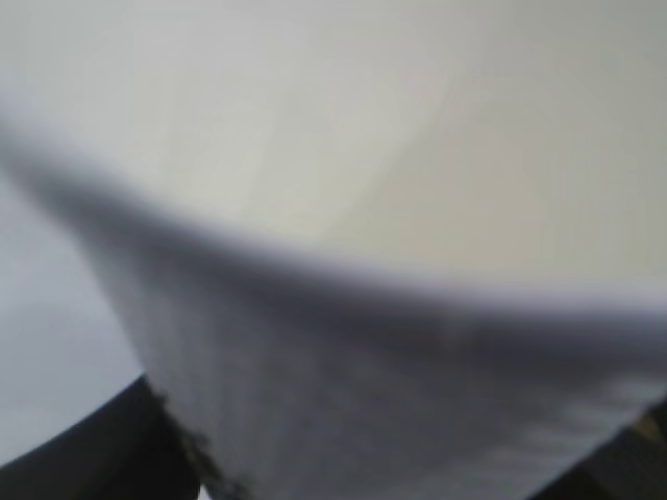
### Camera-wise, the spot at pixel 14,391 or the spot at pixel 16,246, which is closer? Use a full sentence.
Of the spot at pixel 16,246 and the spot at pixel 14,391, the one nearer the lens is the spot at pixel 14,391.

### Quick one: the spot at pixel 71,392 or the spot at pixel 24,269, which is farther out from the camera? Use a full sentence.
Between the spot at pixel 24,269 and the spot at pixel 71,392, the greater distance from the camera belongs to the spot at pixel 24,269.

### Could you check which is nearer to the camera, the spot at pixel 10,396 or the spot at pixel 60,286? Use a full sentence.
Of the spot at pixel 10,396 and the spot at pixel 60,286, the camera is closer to the spot at pixel 10,396.

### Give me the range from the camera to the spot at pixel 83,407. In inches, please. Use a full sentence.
The spot at pixel 83,407 is at a depth of 12.2 inches.

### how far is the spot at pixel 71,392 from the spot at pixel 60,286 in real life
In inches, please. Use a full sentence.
The straight-line distance between the spot at pixel 60,286 and the spot at pixel 71,392 is 3.7 inches.

